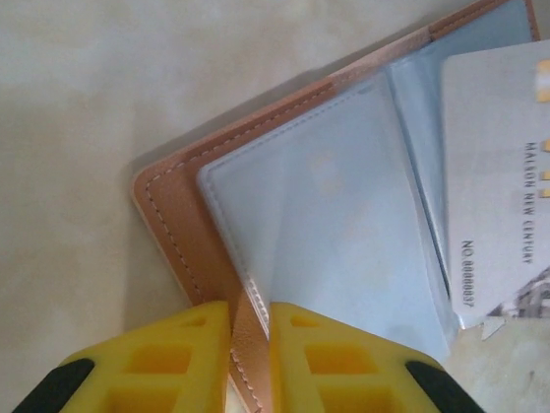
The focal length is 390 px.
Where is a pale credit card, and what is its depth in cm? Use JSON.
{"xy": [503, 93], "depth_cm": 10.9}
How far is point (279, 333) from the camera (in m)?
0.074
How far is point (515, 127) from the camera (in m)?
0.109
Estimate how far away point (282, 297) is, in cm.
10.0
